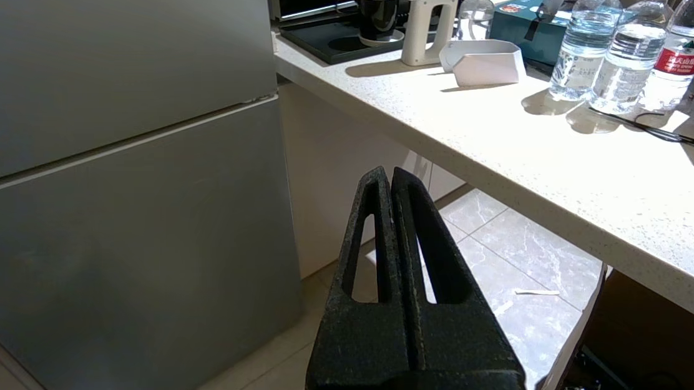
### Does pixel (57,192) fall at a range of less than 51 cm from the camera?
No.

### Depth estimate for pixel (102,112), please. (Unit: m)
~0.645 m.

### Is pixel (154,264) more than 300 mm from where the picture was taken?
Yes.

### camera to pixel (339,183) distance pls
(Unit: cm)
~124.2 cm.

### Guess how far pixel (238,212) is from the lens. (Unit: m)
~0.919 m.

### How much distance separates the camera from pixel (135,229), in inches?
~30.8 in.

